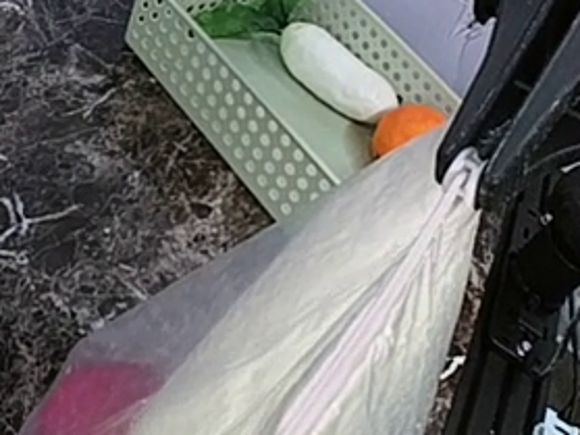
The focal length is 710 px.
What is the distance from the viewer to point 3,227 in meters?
0.449

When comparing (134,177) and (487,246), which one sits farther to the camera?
(487,246)

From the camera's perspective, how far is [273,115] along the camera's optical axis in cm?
51.1

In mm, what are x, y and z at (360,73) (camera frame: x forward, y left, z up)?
(650, -66, 131)

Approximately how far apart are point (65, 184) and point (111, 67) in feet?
0.467

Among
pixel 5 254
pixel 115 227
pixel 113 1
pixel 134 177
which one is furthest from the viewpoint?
pixel 113 1

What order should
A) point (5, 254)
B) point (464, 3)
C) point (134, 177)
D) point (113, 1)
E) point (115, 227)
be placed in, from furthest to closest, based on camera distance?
point (464, 3), point (113, 1), point (134, 177), point (115, 227), point (5, 254)

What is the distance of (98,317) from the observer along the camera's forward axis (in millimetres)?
442

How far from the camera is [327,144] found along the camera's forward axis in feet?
2.088

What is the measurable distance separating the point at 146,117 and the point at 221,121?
64 millimetres

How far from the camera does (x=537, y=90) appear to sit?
7.27 inches

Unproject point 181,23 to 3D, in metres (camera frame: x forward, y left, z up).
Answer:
(0.549, 0.085, 0.154)

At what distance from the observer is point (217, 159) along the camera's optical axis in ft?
1.888

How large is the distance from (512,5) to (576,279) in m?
0.445

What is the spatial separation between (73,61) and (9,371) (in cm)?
29.0

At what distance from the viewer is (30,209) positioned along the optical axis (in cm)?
46.9

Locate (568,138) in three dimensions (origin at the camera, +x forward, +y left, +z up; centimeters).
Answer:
(21.1, -8.7, 2.4)

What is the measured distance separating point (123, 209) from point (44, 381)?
5.94 inches

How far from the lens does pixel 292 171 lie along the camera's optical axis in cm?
52.3

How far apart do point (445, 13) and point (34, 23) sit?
16.97 inches

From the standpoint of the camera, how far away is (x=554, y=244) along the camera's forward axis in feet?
1.916

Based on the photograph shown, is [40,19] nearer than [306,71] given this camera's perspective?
Yes

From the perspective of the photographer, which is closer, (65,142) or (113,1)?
(65,142)
